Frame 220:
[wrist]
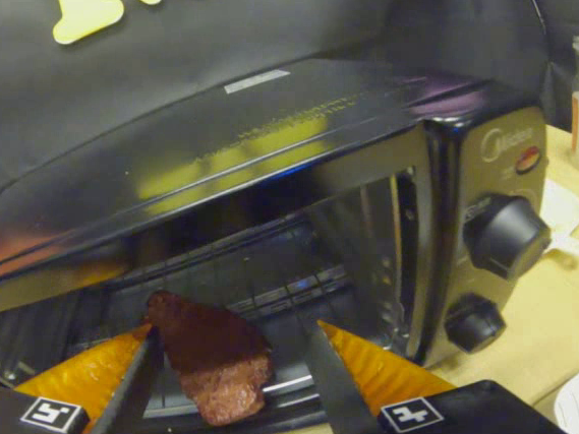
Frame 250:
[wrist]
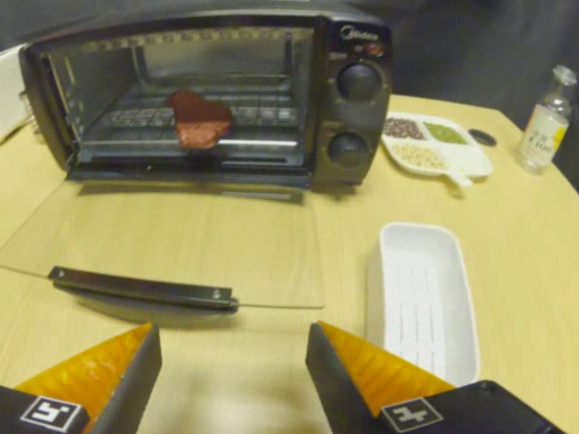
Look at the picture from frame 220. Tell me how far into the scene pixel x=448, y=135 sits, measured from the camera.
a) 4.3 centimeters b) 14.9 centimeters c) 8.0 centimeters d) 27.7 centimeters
c
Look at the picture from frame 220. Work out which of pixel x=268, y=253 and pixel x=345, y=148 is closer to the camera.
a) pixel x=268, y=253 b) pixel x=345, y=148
b
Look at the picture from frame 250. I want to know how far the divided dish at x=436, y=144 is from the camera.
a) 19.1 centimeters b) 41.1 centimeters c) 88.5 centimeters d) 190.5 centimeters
b
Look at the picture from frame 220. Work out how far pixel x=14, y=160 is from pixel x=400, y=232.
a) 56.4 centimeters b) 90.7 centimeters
a
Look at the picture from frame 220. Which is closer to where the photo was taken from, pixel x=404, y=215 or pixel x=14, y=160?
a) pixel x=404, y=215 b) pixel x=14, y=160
a
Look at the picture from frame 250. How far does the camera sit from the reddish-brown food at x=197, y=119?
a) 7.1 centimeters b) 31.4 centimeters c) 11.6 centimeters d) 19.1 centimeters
b
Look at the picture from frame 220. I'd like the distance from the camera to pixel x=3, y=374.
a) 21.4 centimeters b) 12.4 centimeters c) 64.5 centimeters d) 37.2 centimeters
b
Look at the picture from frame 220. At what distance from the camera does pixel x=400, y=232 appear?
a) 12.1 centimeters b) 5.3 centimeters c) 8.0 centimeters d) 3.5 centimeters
a
